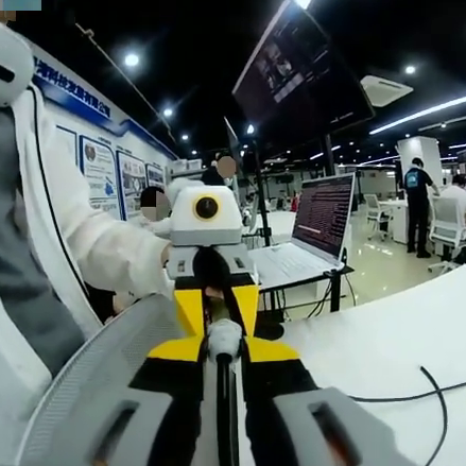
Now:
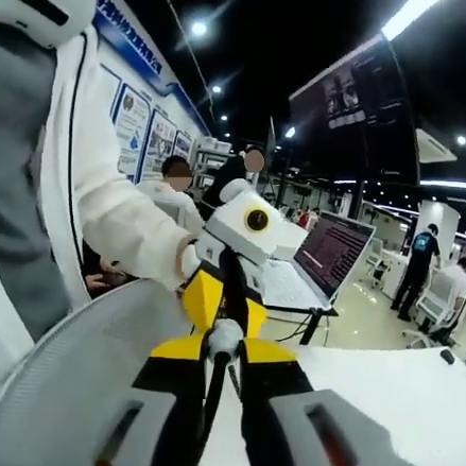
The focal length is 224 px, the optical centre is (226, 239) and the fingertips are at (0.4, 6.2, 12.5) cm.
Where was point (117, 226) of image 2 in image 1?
[104, 257]
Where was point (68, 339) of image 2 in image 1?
[87, 365]
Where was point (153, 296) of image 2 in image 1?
[162, 310]
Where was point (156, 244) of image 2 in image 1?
[141, 263]
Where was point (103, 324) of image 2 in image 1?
[119, 346]
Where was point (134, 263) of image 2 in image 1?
[131, 287]
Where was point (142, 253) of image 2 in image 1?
[132, 275]
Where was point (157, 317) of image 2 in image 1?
[173, 330]
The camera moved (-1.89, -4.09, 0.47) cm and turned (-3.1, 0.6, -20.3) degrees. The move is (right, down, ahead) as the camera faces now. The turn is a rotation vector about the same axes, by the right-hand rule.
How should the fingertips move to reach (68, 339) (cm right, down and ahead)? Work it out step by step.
Same point in image 1: (87, 365)
Lens distortion: too large to triangulate
Depth ~ 17.6 cm
Right of the camera ~ -16.7 cm
Down from the camera ~ 10.5 cm
Offset = (right, down, depth) - fingertips = (-16.7, 10.5, 17.6) - (0.4, 6.2, 12.5) = (-17.1, 4.3, 5.1) cm
Is that point where the fingertips would close? no
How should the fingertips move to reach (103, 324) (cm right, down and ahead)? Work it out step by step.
Same point in image 1: (119, 346)
Lens distortion: too large to triangulate
Depth ~ 23.5 cm
Right of the camera ~ -15.3 cm
Down from the camera ~ 10.5 cm
Offset = (right, down, depth) - fingertips = (-15.3, 10.5, 23.5) - (0.4, 6.2, 12.5) = (-15.7, 4.3, 11.0) cm
Is that point where the fingertips would close? no
